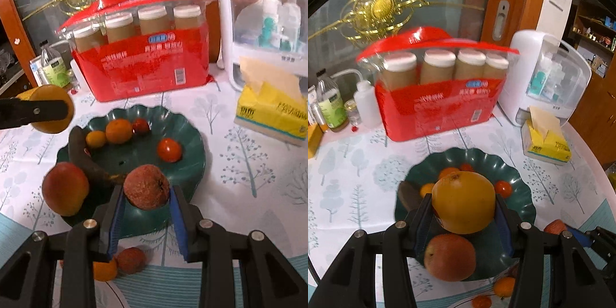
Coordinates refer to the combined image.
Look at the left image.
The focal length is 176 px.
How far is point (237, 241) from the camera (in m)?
0.064
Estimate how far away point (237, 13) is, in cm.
22.8
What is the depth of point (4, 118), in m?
0.081
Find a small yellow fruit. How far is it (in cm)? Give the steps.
Position in the image: (96, 138)
Edges: (86, 142), (106, 136)
Size in pixels = √((106 - 86)² + (142 - 136)²) = 21 px
Actual size ≈ 3.6 cm
Depth = focal length × actual size / size in pixels = 176 × 3.6 / 21 = 30.2 cm
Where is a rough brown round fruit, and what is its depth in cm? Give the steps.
Position in the image: (146, 186)
Edges: (136, 167), (156, 208)
Size in pixels = √((156 - 136)² + (208 - 167)²) = 46 px
Actual size ≈ 3.0 cm
Depth = focal length × actual size / size in pixels = 176 × 3.0 / 46 = 11.5 cm
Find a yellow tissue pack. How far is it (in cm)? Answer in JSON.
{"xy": [273, 116], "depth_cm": 22.1}
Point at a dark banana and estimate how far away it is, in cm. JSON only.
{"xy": [81, 152], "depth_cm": 26.2}
